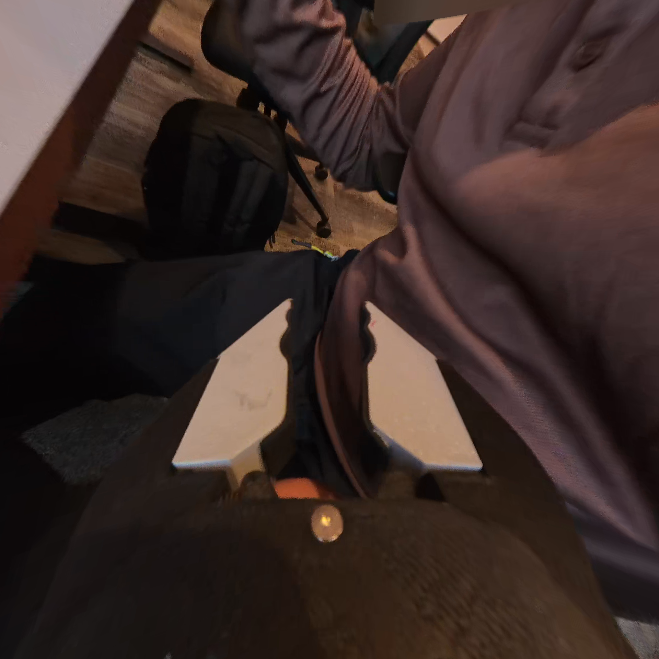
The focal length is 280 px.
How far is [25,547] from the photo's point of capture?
145 millimetres

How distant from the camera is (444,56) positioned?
9.90 inches

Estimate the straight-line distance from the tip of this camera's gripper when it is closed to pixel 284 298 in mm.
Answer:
139

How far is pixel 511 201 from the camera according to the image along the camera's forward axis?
0.15 metres

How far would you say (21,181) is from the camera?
11.4 centimetres

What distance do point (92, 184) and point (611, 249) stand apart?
1.16m

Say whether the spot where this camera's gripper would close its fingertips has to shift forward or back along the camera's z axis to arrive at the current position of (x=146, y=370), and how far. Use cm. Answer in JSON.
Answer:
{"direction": "forward", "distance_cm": 11.5}

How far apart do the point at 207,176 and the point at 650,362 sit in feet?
2.28

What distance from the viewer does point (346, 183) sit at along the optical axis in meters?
0.41

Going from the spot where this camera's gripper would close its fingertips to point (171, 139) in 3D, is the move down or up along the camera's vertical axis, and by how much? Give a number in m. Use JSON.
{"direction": "up", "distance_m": 0.371}

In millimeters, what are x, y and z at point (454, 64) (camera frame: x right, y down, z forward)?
(95, -201, 210)

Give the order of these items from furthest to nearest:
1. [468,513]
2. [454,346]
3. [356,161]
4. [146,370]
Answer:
[356,161] → [146,370] → [454,346] → [468,513]

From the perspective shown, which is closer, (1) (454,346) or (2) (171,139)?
(1) (454,346)

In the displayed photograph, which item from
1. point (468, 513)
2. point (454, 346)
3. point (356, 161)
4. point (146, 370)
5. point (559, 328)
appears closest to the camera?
point (468, 513)

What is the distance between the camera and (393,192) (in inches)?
12.70

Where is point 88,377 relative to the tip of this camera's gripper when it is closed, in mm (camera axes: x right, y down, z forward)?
(-229, 60, 110)

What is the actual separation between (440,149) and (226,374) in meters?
0.21

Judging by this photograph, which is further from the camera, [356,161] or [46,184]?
[356,161]

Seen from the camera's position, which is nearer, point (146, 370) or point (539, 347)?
point (539, 347)

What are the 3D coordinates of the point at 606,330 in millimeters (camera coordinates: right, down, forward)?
(119, 0, 119)

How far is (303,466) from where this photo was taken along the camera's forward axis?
244 millimetres

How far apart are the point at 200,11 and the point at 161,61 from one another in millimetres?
645

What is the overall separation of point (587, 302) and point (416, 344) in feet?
0.29

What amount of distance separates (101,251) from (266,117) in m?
0.57

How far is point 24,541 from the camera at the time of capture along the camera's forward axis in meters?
0.15

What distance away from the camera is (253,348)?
0.10 metres

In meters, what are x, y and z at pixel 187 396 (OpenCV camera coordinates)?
(-0.041, 0.019, 0.080)
